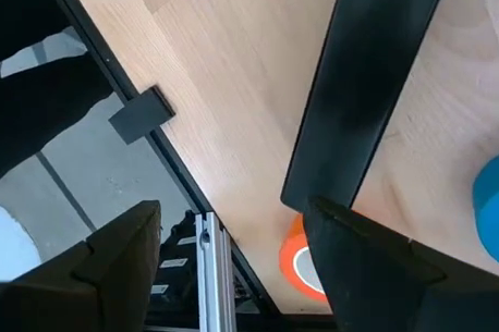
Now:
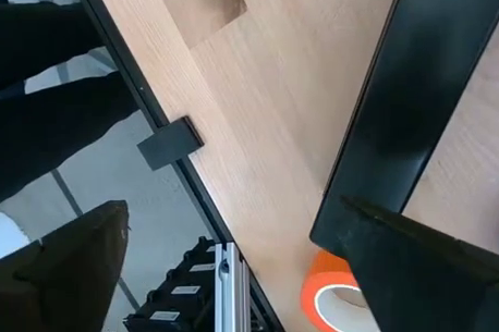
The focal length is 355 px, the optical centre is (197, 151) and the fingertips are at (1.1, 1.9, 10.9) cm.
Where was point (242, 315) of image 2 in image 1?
[224, 283]
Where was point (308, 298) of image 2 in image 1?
[288, 261]
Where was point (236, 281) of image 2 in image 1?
[218, 250]
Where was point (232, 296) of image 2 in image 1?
[214, 265]
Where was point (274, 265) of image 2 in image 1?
[253, 230]
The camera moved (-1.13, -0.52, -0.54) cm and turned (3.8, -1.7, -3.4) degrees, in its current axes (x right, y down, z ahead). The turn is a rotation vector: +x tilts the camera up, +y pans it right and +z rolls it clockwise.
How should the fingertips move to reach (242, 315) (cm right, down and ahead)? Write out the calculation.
In image 1: (224, 283)
Lens distortion: small
Corrected for the turn = (224, 283) rotated by (-3.8, 1.7, 3.4) degrees = (227, 313)
Shift in x = 227 - 242 = -15 px
Pixels from centre = 227 - 197 = 30 px
Depth = (focal length · move right - pixels from centre · move ahead) / shift = (355 · (-1.13) - 30 · (-0.54)) / (-15) = (-401.15 - (-16.2)) / (-15) = -384.95 / (-15) = 25.7 cm
Right of the camera = (x - centre x) · depth / focal length = (242 - 197) · 25.7 / 355 = 3.3 cm
Down from the camera = (y - centre y) · depth / focal length = (315 - 151) · 25.7 / 355 = 11.9 cm
Offset = (right, down, depth) - fingertips = (3.3, 11.9, 25.7) - (1.1, 1.9, 10.9) = (2.2, 10.0, 14.8) cm
Between the fingers? no
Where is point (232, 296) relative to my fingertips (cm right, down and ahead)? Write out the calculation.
In image 1: (214, 265)
Lens distortion: small
Corrected for the turn = (214, 265) rotated by (-3.8, 1.7, 3.4) degrees = (217, 293)
Shift in x = 217 - 232 = -15 px
Pixels from centre = 217 - 197 = 20 px
Depth = (focal length · move right - pixels from centre · move ahead) / shift = (355 · (-1.13) - 20 · (-0.54)) / (-15) = (-401.15 - (-10.8)) / (-15) = -390.35 / (-15) = 26.0 cm
Right of the camera = (x - centre x) · depth / focal length = (232 - 197) · 26.0 / 355 = 2.6 cm
Down from the camera = (y - centre y) · depth / focal length = (296 - 151) · 26.0 / 355 = 10.6 cm
Offset = (right, down, depth) - fingertips = (2.6, 10.6, 26.0) - (1.1, 1.9, 10.9) = (1.5, 8.7, 15.1) cm
Between the fingers? no
